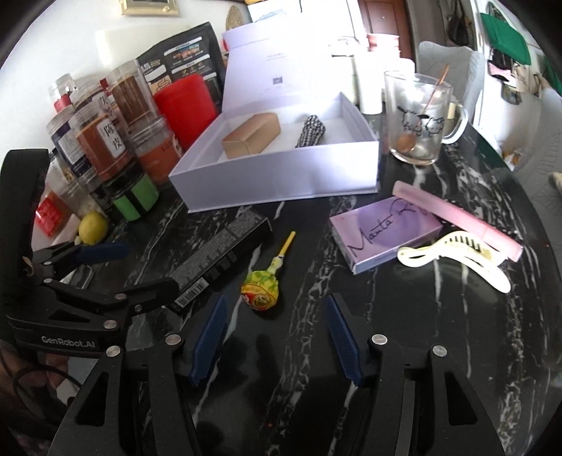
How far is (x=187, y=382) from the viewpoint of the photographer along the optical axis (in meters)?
0.060

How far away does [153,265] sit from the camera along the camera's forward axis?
0.215 meters

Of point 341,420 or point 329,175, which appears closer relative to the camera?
point 341,420

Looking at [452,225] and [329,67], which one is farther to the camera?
[329,67]

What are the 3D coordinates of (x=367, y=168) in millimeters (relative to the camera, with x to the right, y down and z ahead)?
(87, -68, 185)

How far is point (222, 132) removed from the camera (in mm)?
340

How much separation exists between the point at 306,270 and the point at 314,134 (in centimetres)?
19.7

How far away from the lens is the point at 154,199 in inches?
11.43

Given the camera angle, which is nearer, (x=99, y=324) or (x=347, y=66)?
(x=99, y=324)

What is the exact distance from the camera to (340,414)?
9.5 centimetres

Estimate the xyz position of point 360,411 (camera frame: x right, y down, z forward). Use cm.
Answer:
(5.1, 10.5, 9.3)

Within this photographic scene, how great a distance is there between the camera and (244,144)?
27.2 centimetres

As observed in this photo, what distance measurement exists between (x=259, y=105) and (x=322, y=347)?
1.255ft

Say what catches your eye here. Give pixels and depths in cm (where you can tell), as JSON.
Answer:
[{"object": "glass mug", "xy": [418, 119]}, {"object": "lollipop", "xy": [260, 295], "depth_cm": 13.9}, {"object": "purple box", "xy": [386, 235], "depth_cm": 15.1}, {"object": "white open box", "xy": [274, 186], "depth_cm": 21.6}, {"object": "long black box", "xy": [218, 253], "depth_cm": 17.6}, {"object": "pink tube", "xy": [457, 221], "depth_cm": 12.5}]

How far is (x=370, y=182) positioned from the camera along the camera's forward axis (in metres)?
0.197

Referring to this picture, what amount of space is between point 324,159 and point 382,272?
11.0cm

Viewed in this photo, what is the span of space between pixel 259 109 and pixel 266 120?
7.1 cm

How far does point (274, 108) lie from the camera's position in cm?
33.9
